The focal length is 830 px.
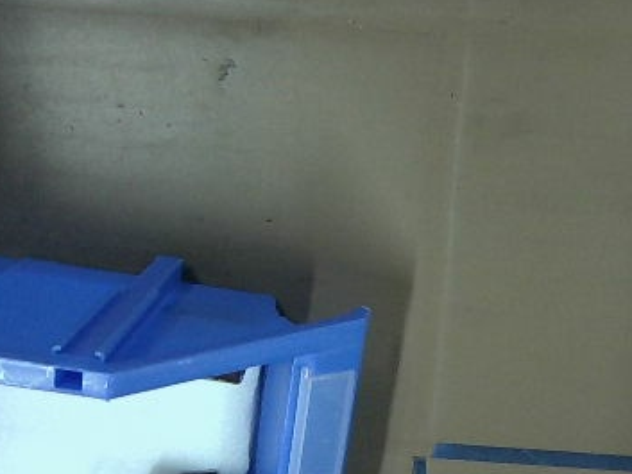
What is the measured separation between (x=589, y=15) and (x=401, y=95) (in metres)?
0.10

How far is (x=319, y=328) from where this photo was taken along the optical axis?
1.281 feet

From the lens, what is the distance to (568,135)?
1.358ft

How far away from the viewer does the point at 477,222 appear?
43.3 cm

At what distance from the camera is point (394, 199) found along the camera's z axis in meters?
0.43

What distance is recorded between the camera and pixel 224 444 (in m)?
0.45

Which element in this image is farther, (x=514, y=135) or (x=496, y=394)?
(x=496, y=394)

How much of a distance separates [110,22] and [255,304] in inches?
6.36

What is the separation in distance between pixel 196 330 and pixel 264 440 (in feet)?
0.27

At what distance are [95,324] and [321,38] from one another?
0.17 m

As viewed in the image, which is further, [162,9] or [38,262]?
[38,262]

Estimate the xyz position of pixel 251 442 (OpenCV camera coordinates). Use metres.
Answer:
(-0.033, 0.109, 0.452)

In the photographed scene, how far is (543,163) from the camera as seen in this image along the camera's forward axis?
0.42 meters

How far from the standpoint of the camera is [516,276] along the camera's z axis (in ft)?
1.44

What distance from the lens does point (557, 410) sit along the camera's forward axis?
45.9 centimetres

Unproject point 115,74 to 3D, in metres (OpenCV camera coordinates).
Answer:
(-0.102, -0.084, 0.434)

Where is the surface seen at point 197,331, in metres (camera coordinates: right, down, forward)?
(-0.054, 0.043, 0.393)

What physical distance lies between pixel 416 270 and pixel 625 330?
0.392 ft

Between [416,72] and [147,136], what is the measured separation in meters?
0.14

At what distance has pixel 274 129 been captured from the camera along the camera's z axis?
43.2 cm
